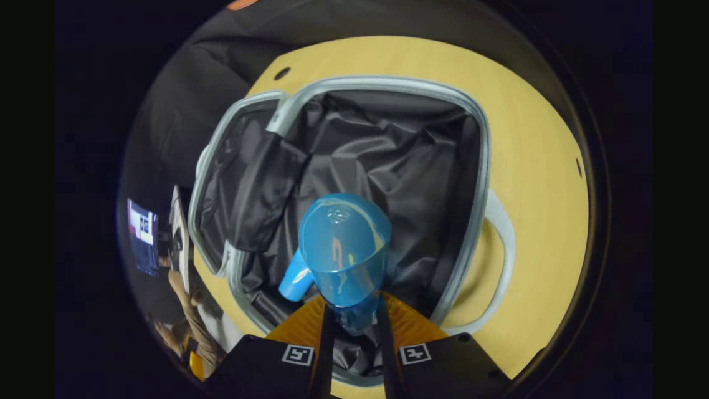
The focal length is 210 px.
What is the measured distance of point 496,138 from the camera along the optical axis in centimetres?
22.5

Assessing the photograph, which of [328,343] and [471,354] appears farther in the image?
[328,343]

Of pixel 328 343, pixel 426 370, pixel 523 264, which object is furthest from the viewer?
pixel 523 264

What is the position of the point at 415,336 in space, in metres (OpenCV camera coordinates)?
(0.031, 0.074, 0.075)

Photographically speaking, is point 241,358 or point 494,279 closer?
point 241,358

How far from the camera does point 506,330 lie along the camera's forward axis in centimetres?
16.3

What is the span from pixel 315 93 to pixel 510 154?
10.81 inches

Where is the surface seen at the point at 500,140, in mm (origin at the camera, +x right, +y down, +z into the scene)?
(201, -102, 222)

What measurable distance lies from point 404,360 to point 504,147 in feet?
0.965

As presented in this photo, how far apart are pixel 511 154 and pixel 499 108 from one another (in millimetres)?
92

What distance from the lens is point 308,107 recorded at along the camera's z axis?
0.247 metres

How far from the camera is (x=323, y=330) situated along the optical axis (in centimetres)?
8.1

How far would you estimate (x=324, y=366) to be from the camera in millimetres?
58

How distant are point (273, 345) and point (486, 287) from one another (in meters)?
0.248

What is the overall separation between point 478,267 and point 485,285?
0.030 meters

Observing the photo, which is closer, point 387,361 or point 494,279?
point 387,361

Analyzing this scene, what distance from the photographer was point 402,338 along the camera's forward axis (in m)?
0.075

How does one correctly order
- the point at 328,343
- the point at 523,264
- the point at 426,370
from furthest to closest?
the point at 523,264 > the point at 328,343 > the point at 426,370

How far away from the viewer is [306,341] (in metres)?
0.071

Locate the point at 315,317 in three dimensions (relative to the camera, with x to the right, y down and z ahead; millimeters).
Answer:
(-22, 74, 95)

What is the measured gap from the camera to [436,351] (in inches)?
2.28

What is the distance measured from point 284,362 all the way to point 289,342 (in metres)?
0.017

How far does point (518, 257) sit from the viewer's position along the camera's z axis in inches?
7.39
